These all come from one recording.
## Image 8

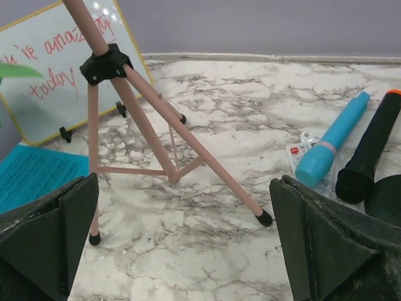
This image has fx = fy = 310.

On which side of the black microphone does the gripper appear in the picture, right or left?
Left.

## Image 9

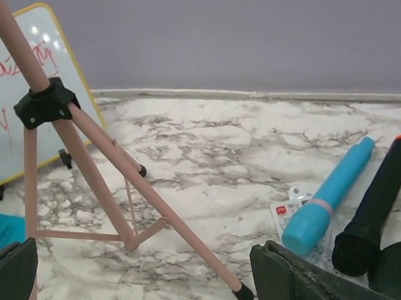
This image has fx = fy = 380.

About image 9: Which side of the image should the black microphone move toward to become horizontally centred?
Left.

